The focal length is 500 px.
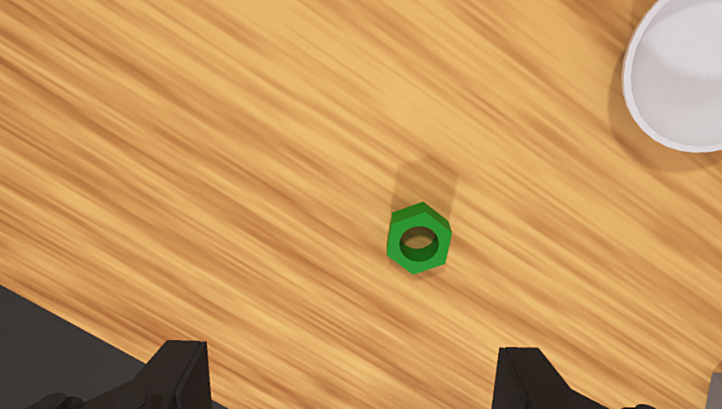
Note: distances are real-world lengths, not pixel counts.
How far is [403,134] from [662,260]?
0.536 feet

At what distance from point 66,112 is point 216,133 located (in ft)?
0.267

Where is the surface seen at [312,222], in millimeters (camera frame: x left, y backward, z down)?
(28, -284, 10)

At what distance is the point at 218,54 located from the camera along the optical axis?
25.5 centimetres

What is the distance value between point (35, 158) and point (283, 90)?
147 millimetres

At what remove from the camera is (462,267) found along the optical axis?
0.950 ft

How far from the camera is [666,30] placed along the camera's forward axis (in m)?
0.237

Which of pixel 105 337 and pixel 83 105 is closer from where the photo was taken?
pixel 83 105

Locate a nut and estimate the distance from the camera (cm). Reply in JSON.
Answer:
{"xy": [423, 254], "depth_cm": 27.8}

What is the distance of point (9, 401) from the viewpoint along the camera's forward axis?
115.9 cm

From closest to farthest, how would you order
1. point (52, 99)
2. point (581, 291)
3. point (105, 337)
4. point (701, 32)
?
1. point (701, 32)
2. point (52, 99)
3. point (581, 291)
4. point (105, 337)

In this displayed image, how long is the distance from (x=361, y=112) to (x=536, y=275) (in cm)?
13.7

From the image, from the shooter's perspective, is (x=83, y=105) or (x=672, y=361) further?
(x=672, y=361)

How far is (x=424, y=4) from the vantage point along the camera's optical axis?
243 millimetres

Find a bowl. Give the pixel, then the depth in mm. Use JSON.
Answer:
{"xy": [677, 74], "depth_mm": 244}

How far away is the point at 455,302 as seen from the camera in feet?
0.976

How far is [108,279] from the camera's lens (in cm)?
30.4

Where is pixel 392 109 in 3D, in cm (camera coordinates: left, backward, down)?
(-1.6, -26.0, -4.9)

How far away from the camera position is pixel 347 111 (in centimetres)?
26.2
